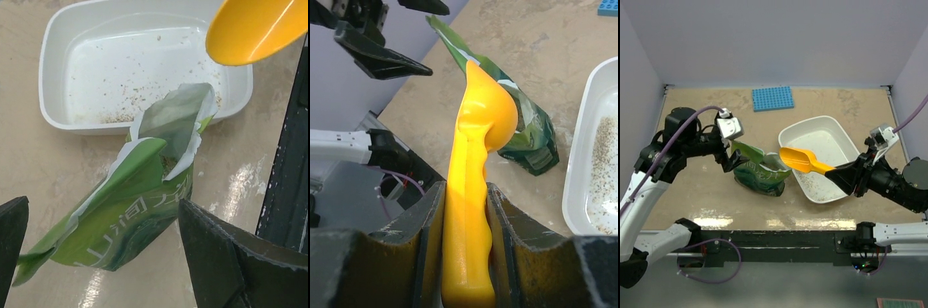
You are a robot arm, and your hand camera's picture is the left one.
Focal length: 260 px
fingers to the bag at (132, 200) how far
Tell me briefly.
Distance from the fingertips to the bag at (132, 200): 7.7 centimetres.

